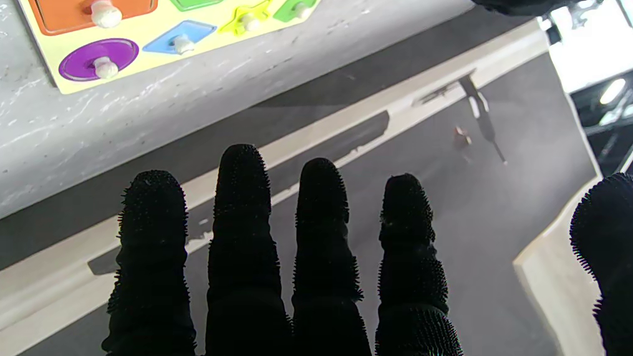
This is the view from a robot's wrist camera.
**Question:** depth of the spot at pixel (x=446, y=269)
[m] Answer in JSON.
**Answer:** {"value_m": 0.751}

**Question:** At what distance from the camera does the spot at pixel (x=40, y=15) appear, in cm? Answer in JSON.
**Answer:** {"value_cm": 16.1}

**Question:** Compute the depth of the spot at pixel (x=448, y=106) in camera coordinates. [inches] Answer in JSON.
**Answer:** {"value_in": 31.6}

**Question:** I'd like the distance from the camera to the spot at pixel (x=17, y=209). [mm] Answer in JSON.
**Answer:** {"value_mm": 437}

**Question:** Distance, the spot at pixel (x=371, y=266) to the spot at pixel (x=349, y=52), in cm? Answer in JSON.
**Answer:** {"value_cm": 40.8}

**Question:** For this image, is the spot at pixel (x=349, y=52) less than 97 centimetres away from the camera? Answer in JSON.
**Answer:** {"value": true}

